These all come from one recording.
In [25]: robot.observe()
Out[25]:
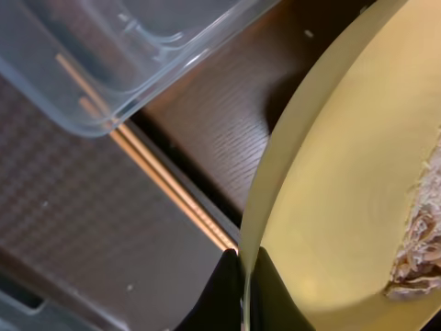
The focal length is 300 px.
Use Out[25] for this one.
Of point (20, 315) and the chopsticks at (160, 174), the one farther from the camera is point (20, 315).
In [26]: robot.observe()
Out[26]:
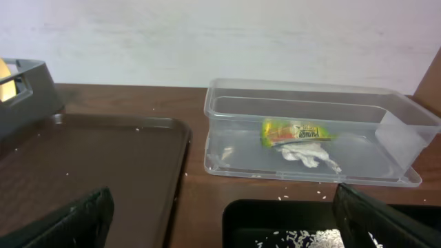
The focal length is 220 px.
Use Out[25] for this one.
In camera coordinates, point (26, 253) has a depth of 0.38 m.
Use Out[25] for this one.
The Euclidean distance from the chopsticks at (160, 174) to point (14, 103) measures 0.14 m.
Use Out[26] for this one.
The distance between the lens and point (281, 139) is 0.35 m.
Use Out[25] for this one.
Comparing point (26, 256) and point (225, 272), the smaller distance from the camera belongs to point (225, 272).
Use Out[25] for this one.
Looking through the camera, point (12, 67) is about 0.25 m away.
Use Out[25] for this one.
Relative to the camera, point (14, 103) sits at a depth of 0.27 m.
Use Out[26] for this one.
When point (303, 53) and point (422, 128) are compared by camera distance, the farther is point (303, 53).
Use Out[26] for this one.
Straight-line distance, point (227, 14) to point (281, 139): 0.33 m.
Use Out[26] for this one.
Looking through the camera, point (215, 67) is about 0.58 m away.
